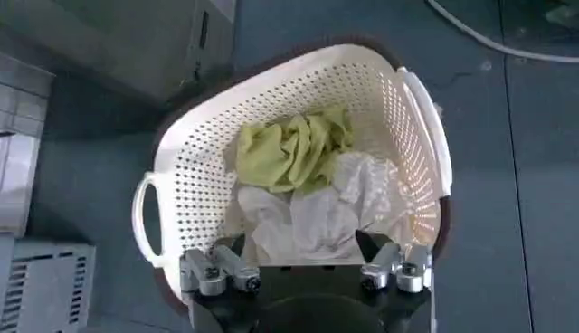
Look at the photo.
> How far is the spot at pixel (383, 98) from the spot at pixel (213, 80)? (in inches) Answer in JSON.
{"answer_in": 14.0}
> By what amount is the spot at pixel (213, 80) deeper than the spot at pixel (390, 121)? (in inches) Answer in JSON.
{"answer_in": 7.8}
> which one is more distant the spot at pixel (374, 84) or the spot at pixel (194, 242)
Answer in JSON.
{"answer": "spot at pixel (194, 242)"}
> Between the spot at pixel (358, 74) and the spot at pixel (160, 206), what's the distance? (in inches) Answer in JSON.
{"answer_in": 12.3}
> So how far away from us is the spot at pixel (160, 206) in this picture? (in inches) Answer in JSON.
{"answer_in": 16.1}
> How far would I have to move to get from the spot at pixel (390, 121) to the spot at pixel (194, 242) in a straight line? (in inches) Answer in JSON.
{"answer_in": 12.7}
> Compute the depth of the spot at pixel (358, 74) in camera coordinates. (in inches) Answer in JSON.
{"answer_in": 14.2}
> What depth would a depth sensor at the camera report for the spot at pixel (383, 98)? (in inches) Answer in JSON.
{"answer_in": 14.5}
